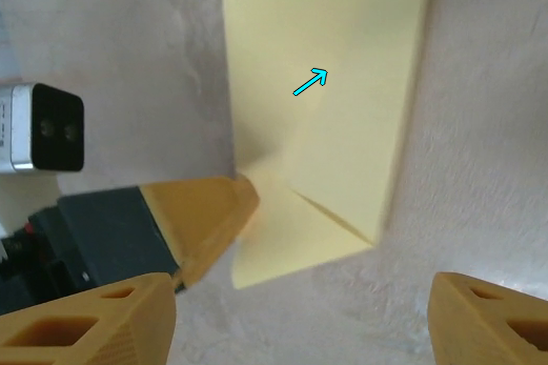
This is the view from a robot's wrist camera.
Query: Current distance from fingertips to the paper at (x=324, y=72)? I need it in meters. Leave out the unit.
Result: 0.095
